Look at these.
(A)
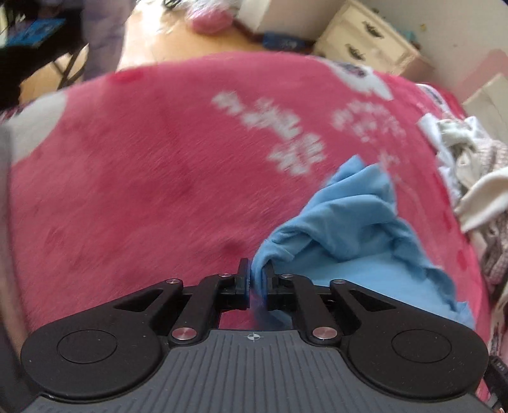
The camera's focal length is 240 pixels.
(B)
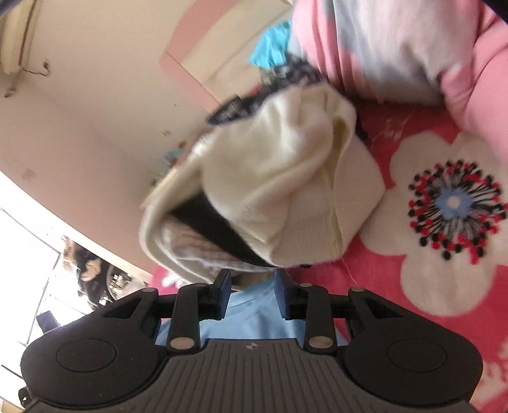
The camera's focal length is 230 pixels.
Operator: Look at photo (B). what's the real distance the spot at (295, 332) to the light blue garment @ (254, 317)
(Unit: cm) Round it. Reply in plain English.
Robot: Around 8 cm.
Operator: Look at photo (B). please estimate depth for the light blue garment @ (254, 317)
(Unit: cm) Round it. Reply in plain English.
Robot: 30 cm from the camera.
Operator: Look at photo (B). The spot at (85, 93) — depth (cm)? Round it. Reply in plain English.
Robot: Around 122 cm.
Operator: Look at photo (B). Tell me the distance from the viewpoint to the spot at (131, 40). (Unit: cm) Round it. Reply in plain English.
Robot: Estimated at 94 cm.
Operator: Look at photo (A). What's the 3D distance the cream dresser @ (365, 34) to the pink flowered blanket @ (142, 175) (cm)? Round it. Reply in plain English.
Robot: Straight line: 133 cm.
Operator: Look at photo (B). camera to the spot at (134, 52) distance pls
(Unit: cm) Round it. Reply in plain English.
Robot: 100 cm or so.
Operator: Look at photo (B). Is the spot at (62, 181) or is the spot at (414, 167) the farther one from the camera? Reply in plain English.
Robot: Looks like the spot at (62, 181).
